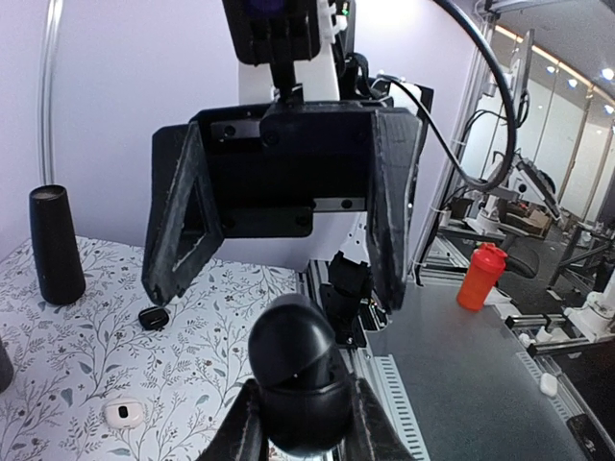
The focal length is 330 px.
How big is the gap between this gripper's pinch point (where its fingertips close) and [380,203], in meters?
0.07

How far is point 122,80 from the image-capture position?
0.62 meters

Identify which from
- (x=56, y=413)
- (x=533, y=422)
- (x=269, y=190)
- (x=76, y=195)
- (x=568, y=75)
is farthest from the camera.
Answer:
(x=568, y=75)

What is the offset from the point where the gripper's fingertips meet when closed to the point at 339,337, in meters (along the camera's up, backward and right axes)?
(-0.155, -0.491, 0.065)

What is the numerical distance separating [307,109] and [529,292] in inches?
126.57

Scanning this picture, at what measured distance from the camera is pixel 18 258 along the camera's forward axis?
0.56m

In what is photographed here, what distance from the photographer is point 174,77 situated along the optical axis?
629mm

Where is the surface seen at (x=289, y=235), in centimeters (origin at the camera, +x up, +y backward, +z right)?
(-0.5, -17.1, -0.8)

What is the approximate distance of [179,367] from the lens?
45.5cm

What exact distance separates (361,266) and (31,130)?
82.9 centimetres

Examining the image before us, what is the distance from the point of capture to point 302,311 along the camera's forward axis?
3.12 inches

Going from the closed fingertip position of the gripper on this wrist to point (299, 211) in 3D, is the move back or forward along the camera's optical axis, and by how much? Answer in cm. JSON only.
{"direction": "forward", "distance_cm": 7.1}

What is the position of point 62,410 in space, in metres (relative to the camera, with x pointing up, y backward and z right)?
(-0.254, -0.316, -0.333)

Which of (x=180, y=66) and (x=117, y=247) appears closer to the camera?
(x=180, y=66)

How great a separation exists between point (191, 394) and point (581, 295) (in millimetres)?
3819

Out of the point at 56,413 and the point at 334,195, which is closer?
the point at 334,195

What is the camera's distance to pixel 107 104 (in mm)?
637

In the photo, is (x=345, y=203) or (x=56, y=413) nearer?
(x=345, y=203)

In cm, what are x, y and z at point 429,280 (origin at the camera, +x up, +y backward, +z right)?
(-15.2, -86.0, 34.7)

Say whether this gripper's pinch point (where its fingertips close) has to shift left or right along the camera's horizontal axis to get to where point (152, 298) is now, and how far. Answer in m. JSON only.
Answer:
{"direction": "left", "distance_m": 0.050}

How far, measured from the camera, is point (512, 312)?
2.498 feet

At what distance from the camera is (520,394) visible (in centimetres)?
49.3

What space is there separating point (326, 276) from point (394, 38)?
576 millimetres

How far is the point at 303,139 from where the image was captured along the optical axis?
145mm

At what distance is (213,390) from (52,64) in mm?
812

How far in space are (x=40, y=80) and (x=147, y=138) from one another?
13.40 inches

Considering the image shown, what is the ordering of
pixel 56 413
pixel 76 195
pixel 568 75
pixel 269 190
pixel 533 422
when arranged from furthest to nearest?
pixel 568 75 > pixel 76 195 > pixel 533 422 > pixel 56 413 > pixel 269 190
